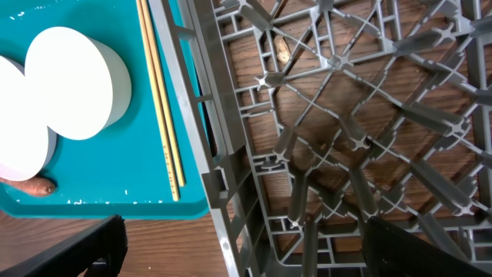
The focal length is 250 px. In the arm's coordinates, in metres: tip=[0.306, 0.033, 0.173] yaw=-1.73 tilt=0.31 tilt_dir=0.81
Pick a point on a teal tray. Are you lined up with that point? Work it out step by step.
Teal tray: at (106, 168)
Where the gripper would land: (284, 136)
Error right in the picture ≈ -0.247 m
Error up in the picture ≈ -0.074 m
Picture right, in the arm's axes = (cos(yaw), sin(yaw)) = (cos(-1.73), sin(-1.73)) = (-0.159, -0.987)
Picture up, in the arm's axes = (-sin(yaw), cos(yaw)) = (0.987, -0.159)
Move = error right * picture right + error up * picture up = -0.247 * (-0.159, -0.987) + (-0.074) * (0.987, -0.159) = (-0.034, 0.256) m
Target = tip + move = (0.306, 0.033) + (-0.034, 0.256) = (0.272, 0.289) m
Distance to move = sqrt((-0.034)^2 + 0.256^2) = 0.258 m
Lined up (within 0.02 m)? 0.258 >= 0.02, so no
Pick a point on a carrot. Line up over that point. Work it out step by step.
Carrot: at (38, 187)
Where the gripper would land: (284, 136)
Error right in the picture ≈ -0.353 m
Error up in the picture ≈ -0.106 m
Picture right, in the arm's axes = (cos(yaw), sin(yaw)) = (cos(-1.73), sin(-1.73)) = (-0.159, -0.987)
Picture up, in the arm's axes = (-sin(yaw), cos(yaw)) = (0.987, -0.159)
Move = error right * picture right + error up * picture up = -0.353 * (-0.159, -0.987) + (-0.106) * (0.987, -0.159) = (-0.048, 0.365) m
Target = tip + move = (0.306, 0.033) + (-0.048, 0.365) = (0.258, 0.398) m
Distance to move = sqrt((-0.048)^2 + 0.365^2) = 0.368 m
Lined up before moving (within 0.02 m)? 0.368 >= 0.02, so no
